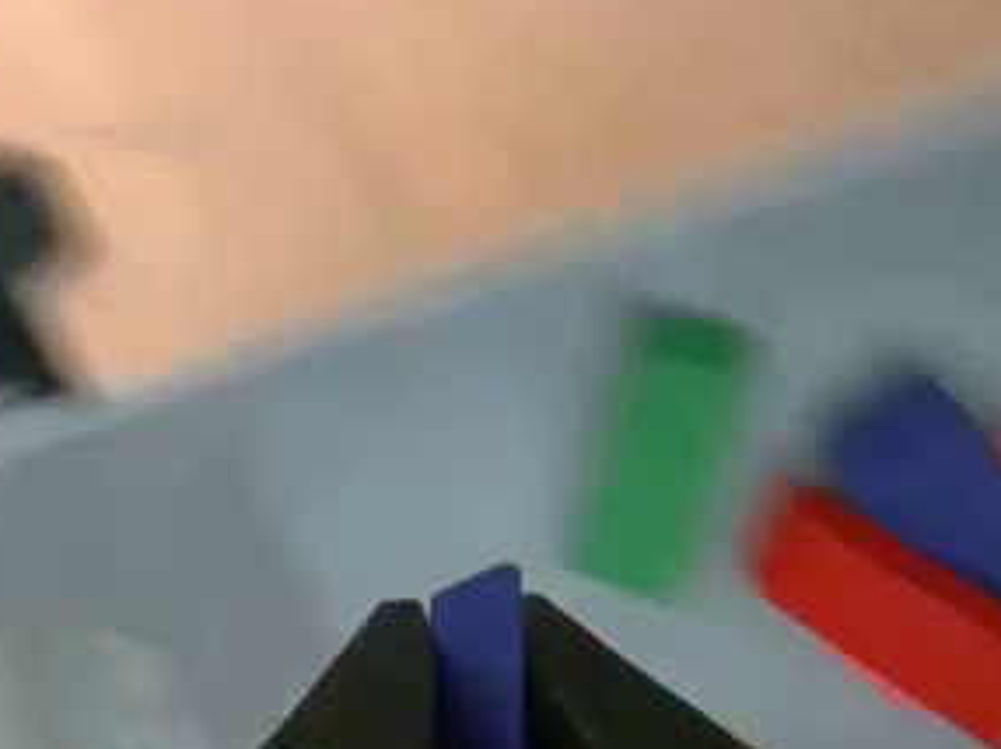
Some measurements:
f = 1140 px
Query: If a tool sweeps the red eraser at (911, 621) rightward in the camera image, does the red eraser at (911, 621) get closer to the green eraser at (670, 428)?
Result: No.
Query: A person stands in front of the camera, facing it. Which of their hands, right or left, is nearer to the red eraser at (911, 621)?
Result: Left.
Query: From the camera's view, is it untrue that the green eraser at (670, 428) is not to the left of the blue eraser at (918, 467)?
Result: Yes.
